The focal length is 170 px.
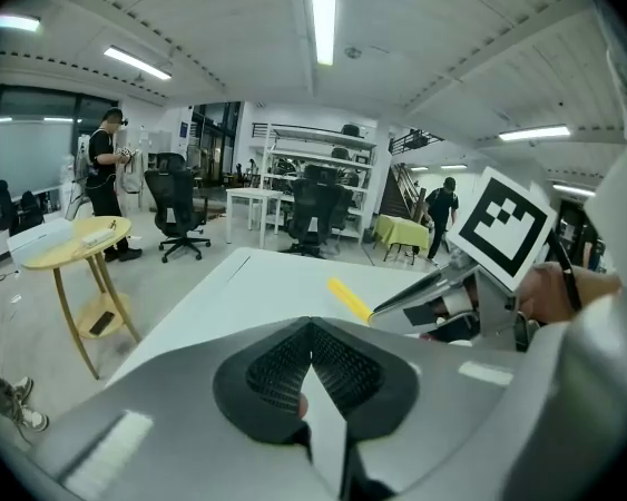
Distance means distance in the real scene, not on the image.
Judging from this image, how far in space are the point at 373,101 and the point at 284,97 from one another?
184.6cm

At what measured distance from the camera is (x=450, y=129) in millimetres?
2594

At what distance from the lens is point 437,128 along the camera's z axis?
8.673 ft

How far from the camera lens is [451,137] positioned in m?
2.690

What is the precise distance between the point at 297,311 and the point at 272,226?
3222 millimetres

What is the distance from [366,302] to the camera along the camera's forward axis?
326mm

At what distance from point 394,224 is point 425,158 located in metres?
4.242

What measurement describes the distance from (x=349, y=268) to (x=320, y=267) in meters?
0.078

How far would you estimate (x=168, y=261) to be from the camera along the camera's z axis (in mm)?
1592

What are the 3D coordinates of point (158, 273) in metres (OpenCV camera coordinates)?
(-1.586, 0.262, 1.367)

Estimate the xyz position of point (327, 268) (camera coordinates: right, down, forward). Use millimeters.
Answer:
(36, 46, 418)

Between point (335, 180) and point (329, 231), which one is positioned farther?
point (329, 231)

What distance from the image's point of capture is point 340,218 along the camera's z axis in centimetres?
241.0

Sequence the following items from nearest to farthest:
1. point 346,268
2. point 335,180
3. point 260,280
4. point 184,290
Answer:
point 260,280
point 346,268
point 184,290
point 335,180

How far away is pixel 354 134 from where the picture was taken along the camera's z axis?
2518 millimetres

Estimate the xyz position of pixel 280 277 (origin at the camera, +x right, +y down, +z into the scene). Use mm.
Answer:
(-71, 59, 354)

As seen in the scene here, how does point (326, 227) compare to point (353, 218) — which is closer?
point (326, 227)

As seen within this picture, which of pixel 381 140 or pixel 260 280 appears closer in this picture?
pixel 260 280

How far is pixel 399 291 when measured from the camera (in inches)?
14.71

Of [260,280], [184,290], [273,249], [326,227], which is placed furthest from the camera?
[273,249]

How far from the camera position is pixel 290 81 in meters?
2.312

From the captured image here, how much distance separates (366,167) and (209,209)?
341.7cm

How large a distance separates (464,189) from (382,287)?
5963 mm
